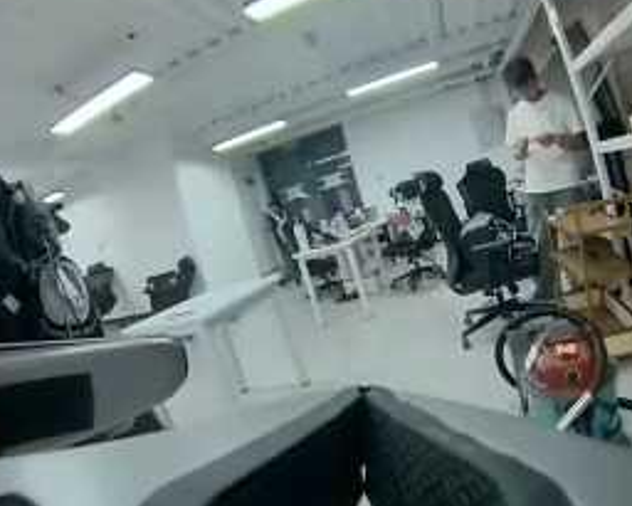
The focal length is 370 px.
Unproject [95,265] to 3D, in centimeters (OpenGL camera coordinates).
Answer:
(-344.9, -25.2, -552.5)

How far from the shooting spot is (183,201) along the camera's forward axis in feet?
16.295

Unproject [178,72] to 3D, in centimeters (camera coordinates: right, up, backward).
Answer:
(-136.8, 170.6, -329.6)

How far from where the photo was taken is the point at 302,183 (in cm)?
538.1

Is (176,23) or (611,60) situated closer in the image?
(611,60)

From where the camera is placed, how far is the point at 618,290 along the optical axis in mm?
1806

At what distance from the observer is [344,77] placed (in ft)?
15.061

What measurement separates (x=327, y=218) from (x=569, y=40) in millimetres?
2957

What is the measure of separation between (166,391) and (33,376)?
0.048 m

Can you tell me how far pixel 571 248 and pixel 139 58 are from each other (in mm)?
3694

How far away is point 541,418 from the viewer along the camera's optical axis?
109.2 cm

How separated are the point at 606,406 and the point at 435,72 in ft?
15.236

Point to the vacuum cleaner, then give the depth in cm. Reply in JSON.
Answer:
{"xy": [564, 366], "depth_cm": 98.6}

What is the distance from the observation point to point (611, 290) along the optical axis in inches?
71.52

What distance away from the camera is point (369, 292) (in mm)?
4374

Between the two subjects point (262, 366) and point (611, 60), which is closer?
point (611, 60)

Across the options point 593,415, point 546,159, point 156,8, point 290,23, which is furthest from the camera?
point 290,23

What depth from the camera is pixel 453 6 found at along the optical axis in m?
3.284
